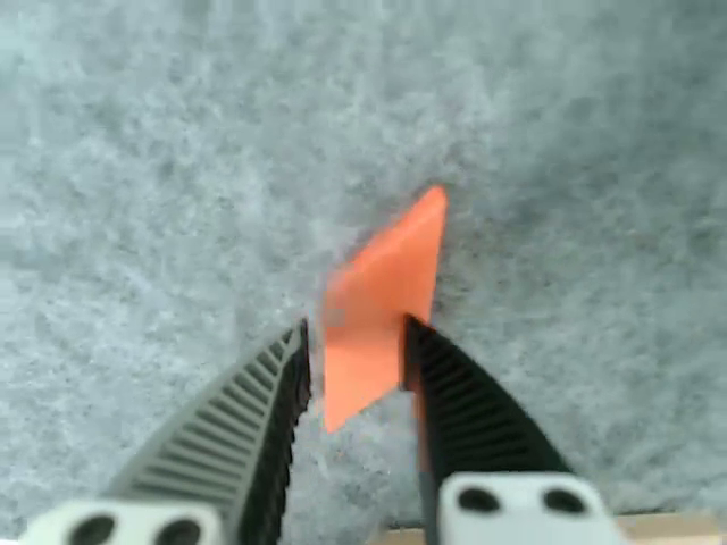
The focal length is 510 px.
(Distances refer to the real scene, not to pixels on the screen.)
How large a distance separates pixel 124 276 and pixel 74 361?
37mm

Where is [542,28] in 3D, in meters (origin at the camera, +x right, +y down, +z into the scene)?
(0.033, -0.045, 0.095)

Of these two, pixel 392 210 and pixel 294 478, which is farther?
pixel 294 478

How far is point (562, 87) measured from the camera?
0.329 feet

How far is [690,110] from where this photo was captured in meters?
0.10

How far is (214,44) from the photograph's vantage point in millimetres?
98

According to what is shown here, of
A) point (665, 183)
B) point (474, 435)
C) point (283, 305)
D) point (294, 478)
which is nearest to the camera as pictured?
point (474, 435)

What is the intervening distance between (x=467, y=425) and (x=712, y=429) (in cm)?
10.7

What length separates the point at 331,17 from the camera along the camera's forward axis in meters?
0.10

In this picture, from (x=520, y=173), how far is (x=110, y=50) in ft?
0.28

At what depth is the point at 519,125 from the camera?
0.10 m

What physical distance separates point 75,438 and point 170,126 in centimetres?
11.2

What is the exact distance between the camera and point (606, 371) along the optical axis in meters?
0.14

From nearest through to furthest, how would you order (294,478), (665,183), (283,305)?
(665,183) → (283,305) → (294,478)

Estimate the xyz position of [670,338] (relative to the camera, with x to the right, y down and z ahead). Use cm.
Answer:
(8.0, 1.7, 13.4)

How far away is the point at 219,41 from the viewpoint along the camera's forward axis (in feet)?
0.32

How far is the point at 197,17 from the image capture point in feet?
0.31

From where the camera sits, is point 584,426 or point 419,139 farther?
point 584,426

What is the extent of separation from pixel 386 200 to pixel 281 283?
34 mm

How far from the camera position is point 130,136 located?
0.11 m

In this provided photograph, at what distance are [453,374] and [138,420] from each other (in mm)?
105

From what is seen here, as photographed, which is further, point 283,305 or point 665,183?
point 283,305

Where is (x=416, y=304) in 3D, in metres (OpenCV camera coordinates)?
(0.013, 0.007, 0.124)
